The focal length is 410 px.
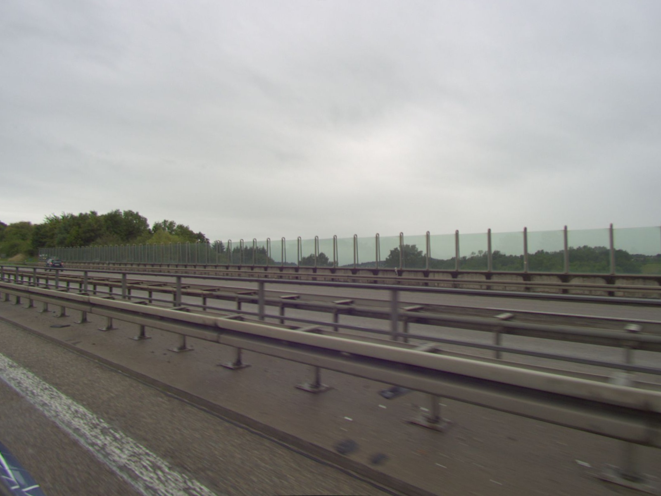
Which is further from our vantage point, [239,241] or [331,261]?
[239,241]

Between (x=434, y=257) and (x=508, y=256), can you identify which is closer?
(x=508, y=256)

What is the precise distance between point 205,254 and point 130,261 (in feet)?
62.1

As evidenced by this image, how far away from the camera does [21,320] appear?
907cm

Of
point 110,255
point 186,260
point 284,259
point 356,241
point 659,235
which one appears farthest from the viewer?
point 110,255

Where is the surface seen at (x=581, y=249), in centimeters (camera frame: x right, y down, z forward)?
(1296, 5, 2147)

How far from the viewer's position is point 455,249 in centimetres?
2586

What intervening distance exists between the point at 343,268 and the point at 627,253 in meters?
17.6

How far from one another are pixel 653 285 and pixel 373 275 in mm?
15764

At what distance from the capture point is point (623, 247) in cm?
2027

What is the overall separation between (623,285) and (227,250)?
107 feet

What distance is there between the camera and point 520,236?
23.4m

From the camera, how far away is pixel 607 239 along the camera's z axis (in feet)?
67.9

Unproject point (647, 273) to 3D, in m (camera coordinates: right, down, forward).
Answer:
(14.91, 1.17, 19.62)

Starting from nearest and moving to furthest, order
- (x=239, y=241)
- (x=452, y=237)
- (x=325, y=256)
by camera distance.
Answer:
1. (x=452, y=237)
2. (x=325, y=256)
3. (x=239, y=241)

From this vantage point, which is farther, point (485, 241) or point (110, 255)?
point (110, 255)

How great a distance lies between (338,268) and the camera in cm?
3181

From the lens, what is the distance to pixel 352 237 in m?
30.7

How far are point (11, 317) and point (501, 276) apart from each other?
22382 millimetres

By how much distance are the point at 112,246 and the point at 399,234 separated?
61.9 m

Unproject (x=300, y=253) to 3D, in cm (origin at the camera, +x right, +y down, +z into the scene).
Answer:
(-260, 44, 3503)

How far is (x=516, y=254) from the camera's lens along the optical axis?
23.4 metres

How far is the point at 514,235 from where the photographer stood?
23.6 m
